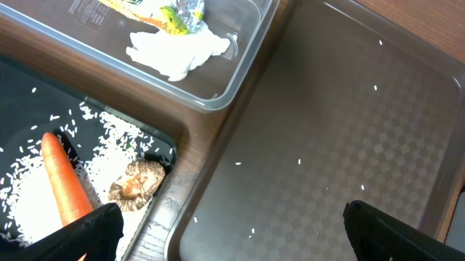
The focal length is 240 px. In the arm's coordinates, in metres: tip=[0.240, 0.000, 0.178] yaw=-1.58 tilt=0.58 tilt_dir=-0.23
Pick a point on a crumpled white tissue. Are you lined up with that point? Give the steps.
Crumpled white tissue: pixel (178, 53)
Where the gripper would land: (210, 176)
Gap right in the picture ≈ -0.039 m
Gap up in the picture ≈ 0.137 m
Picture right, in the arm's axes = (cos(yaw), sin(yaw)) = (cos(-1.58), sin(-1.58)) = (-0.009, -1.000)
Picture up, in the arm's axes = (-sin(yaw), cos(yaw)) = (1.000, -0.009)
Move = gap right × picture right + gap up × picture up = -0.039 × (-0.009, -1.000) + 0.137 × (1.000, -0.009) = (0.137, 0.038) m
New position = tip + move = (0.240, 0.000) + (0.137, 0.038) = (0.377, 0.038) m
Length of the move = √(0.137² + 0.038²) = 0.142 m
Lined up (within 0.02 m)? 0.142 ≥ 0.02, so no
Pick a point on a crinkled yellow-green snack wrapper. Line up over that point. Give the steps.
Crinkled yellow-green snack wrapper: pixel (171, 11)
Where the gripper would land: (210, 176)
Gap right in the picture ≈ -0.042 m
Gap up in the picture ≈ 0.153 m
Picture right, in the arm's axes = (cos(yaw), sin(yaw)) = (cos(-1.58), sin(-1.58)) = (-0.009, -1.000)
Picture up, in the arm's axes = (-sin(yaw), cos(yaw)) = (1.000, -0.009)
Move = gap right × picture right + gap up × picture up = -0.042 × (-0.009, -1.000) + 0.153 × (1.000, -0.009) = (0.153, 0.041) m
New position = tip + move = (0.240, 0.000) + (0.153, 0.041) = (0.393, 0.041) m
Length of the move = √(0.153² + 0.041²) = 0.158 m
Lined up to begin with (within 0.02 m)? 0.158 ≥ 0.02, so no
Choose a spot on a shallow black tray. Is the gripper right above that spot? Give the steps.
Shallow black tray: pixel (21, 94)
Where the gripper would land: (210, 176)
Gap right in the picture ≈ -0.212 m
Gap up in the picture ≈ 0.090 m
Picture right, in the arm's axes = (cos(yaw), sin(yaw)) = (cos(-1.58), sin(-1.58)) = (-0.009, -1.000)
Picture up, in the arm's axes = (-sin(yaw), cos(yaw)) = (1.000, -0.009)
Move = gap right × picture right + gap up × picture up = -0.212 × (-0.009, -1.000) + 0.090 × (1.000, -0.009) = (0.092, 0.211) m
New position = tip + move = (0.240, 0.000) + (0.092, 0.211) = (0.332, 0.211) m
Length of the move = √(0.092² + 0.211²) = 0.230 m
Lined up (within 0.02 m)? 0.230 ≥ 0.02, so no
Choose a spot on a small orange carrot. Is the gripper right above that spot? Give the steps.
Small orange carrot: pixel (62, 180)
Where the gripper would land: (210, 176)
Gap right in the picture ≈ -0.148 m
Gap up in the picture ≈ -0.002 m
Picture right, in the arm's axes = (cos(yaw), sin(yaw)) = (cos(-1.58), sin(-1.58)) = (-0.009, -1.000)
Picture up, in the arm's axes = (-sin(yaw), cos(yaw)) = (1.000, -0.009)
Move = gap right × picture right + gap up × picture up = -0.148 × (-0.009, -1.000) + (-0.002) × (1.000, -0.009) = (-0.001, 0.148) m
New position = tip + move = (0.240, 0.000) + (-0.001, 0.148) = (0.239, 0.148) m
Length of the move = √((-0.001)² + 0.148²) = 0.148 m
Lined up (within 0.02 m)? 0.148 ≥ 0.02, so no
